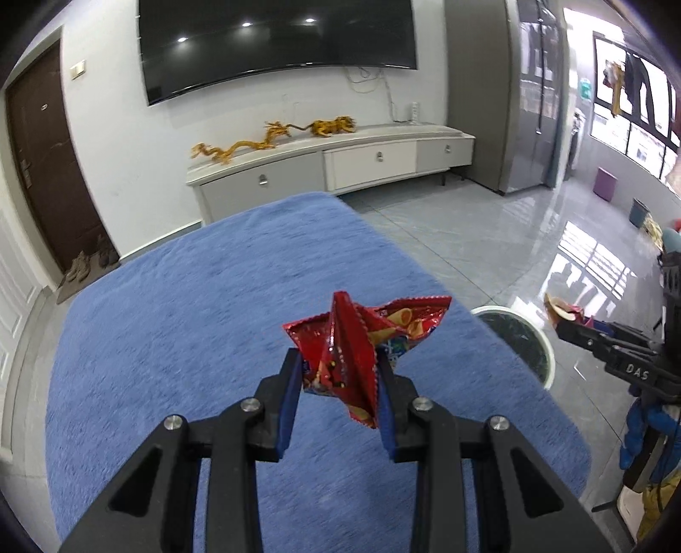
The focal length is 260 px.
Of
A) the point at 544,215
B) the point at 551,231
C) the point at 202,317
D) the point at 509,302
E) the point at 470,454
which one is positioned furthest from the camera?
the point at 544,215

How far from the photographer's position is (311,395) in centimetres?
20.7

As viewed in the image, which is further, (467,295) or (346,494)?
(467,295)

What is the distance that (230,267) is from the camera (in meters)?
0.339

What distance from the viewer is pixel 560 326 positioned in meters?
0.163

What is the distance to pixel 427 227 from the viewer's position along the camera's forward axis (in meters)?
1.257

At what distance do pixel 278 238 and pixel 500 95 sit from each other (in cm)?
181.8

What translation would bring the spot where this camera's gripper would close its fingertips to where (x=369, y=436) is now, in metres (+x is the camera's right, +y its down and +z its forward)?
(0.025, 0.081, 0.047)

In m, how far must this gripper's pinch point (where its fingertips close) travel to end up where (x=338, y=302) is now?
0.036

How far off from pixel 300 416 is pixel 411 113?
193.7 cm

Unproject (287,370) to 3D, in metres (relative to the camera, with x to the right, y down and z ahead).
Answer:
(-0.019, 0.032, 0.096)

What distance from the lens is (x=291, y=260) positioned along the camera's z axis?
33.9 centimetres

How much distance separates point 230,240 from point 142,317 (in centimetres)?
18.3

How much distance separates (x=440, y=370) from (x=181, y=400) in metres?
0.246

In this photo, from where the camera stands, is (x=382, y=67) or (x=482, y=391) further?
(x=382, y=67)

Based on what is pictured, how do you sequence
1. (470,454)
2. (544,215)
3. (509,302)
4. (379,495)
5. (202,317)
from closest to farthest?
(470,454), (379,495), (202,317), (509,302), (544,215)

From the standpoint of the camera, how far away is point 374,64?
3.626 ft

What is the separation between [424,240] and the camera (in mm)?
1180

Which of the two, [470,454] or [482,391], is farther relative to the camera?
[482,391]

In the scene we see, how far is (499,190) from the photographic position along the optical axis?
60.69 inches

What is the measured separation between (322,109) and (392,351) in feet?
5.071

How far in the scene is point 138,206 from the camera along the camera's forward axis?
3.544ft

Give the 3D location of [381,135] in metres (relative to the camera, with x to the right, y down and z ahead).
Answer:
(0.242, -0.828, 1.238)

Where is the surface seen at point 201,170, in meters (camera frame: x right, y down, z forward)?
(-0.627, -0.540, 1.012)

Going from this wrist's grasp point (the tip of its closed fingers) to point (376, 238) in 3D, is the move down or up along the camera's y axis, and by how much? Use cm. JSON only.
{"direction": "up", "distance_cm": 10.4}

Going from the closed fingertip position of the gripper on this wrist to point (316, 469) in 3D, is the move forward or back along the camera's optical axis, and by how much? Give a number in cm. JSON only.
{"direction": "forward", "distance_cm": 3.0}

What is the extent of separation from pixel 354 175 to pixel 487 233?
779 mm
